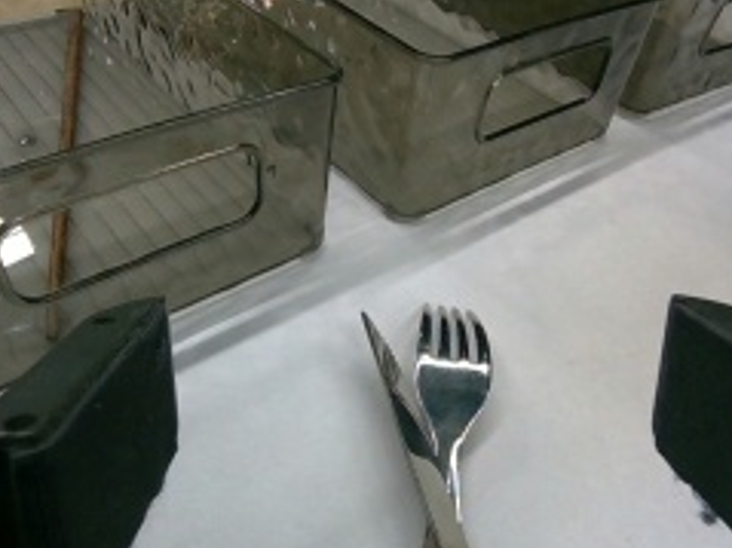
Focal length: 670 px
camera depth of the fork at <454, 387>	0.211 m
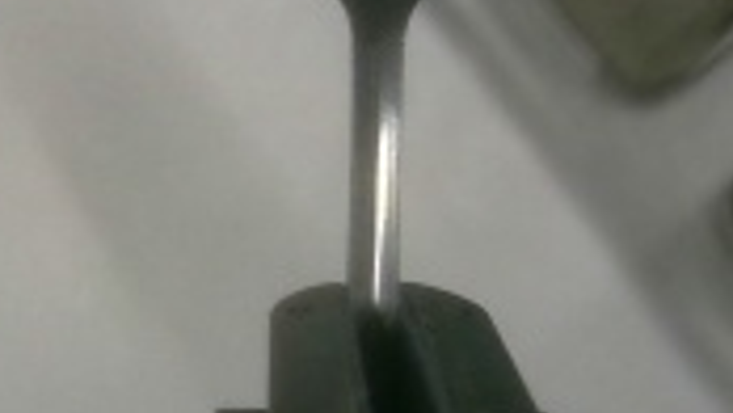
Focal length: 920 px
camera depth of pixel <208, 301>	0.187 m
